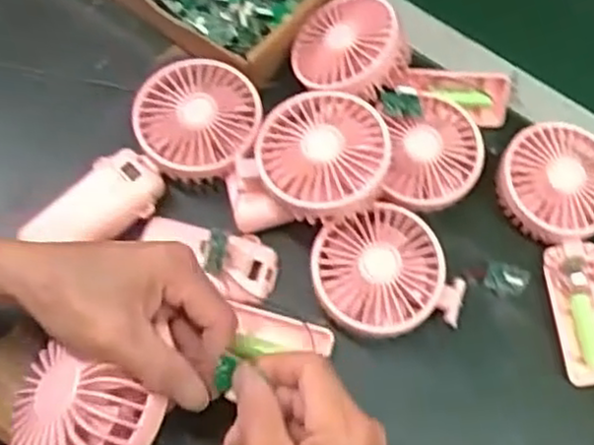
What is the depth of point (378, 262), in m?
0.465
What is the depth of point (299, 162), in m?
0.455
